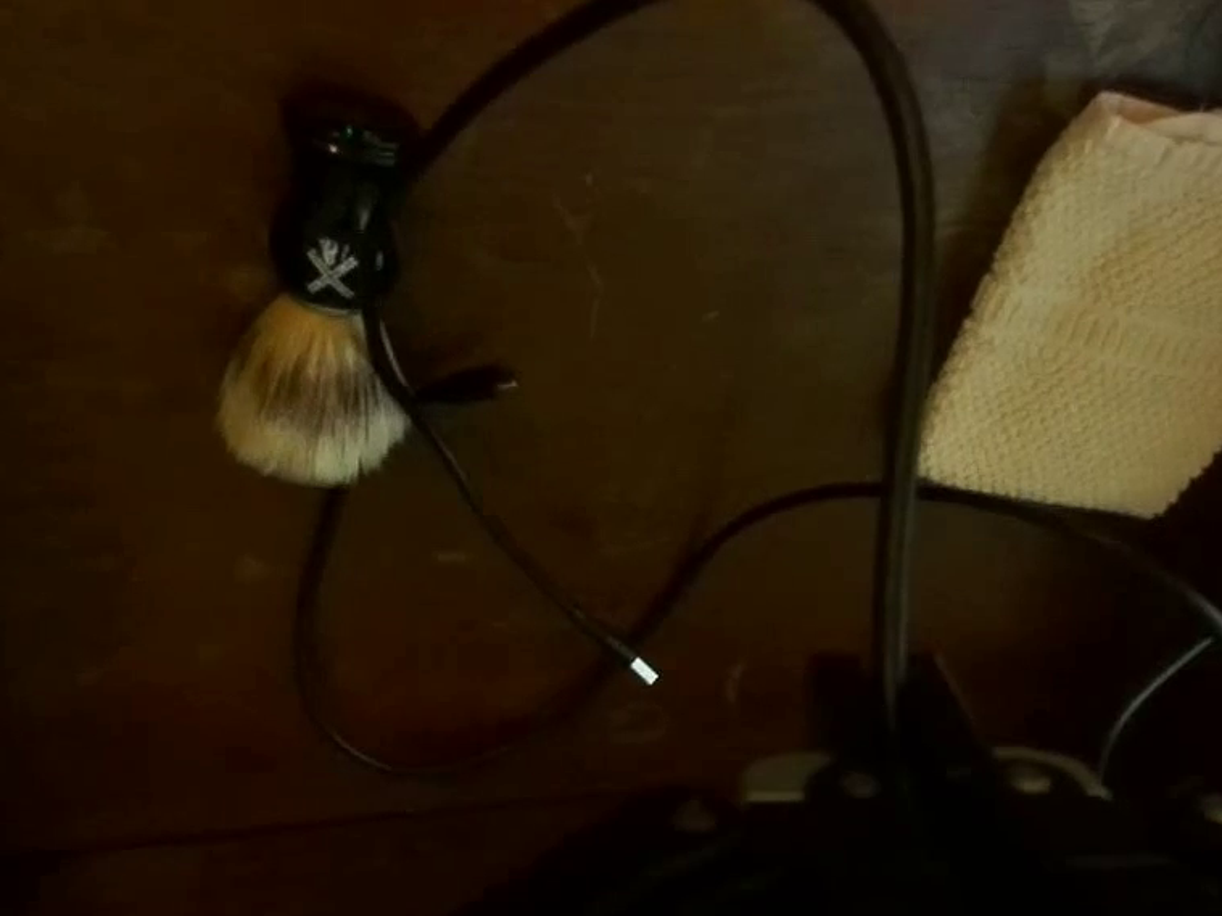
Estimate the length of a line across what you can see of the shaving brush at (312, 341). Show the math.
Actual span ≈ 11.6 cm
Opposite edges: (312, 485), (314, 94)
Span in pixels = √((314 - 312)² + (485 - 94)²) = 391 px
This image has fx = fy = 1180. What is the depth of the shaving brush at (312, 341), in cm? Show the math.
Distance = focal length · actual span / span in pixels = 1180 · 11.6 / 391 = 35.0 cm
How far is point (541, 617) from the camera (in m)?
0.449
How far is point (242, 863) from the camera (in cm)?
46.3
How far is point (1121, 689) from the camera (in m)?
0.534
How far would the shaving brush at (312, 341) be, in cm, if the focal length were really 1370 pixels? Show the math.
Distance = focal length · actual span / span in pixels = 1370 · 11.6 / 391 = 40.6 cm
